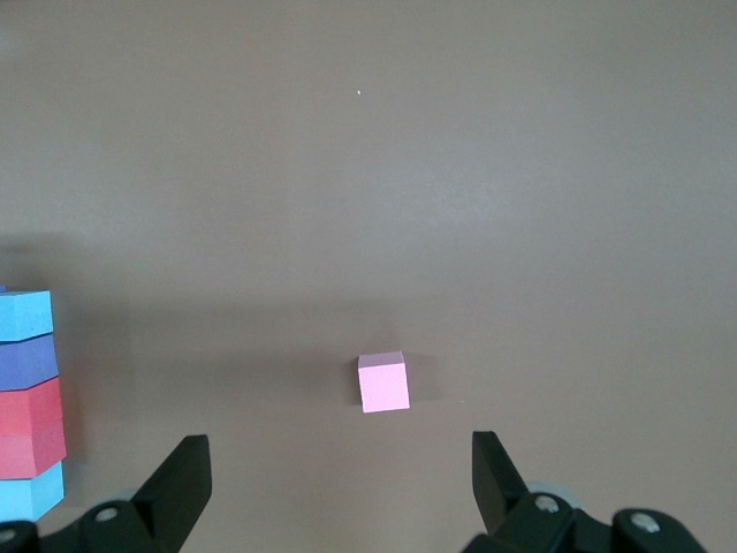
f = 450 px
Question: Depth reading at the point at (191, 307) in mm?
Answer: 626

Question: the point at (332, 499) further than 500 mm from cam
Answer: Yes.

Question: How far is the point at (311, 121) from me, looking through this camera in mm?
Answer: 600

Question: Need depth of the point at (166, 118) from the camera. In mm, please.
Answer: 602

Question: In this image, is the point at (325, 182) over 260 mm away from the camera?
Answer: Yes.

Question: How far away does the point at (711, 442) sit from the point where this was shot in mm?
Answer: 631

